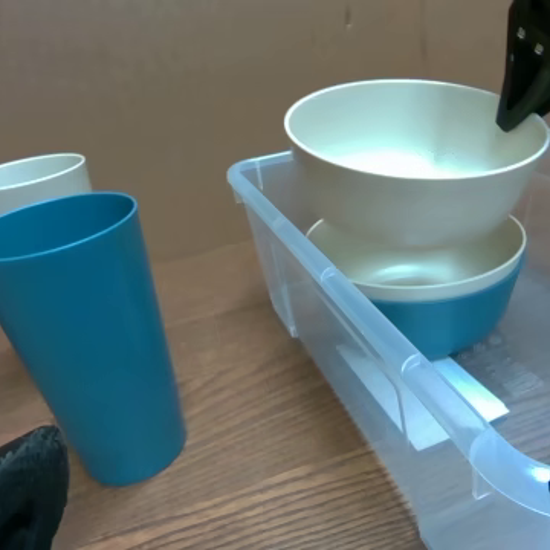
**Question:** The dark blue tall cup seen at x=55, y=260 would vanish from the frame earliest under a pan in which direction, right or left?
A. left B. right
**Answer:** B.

**Question:** Which side of the dark blue tall cup do I nudge, right or left, so it ends up farther from the middle of the image?
A. right B. left
**Answer:** A.

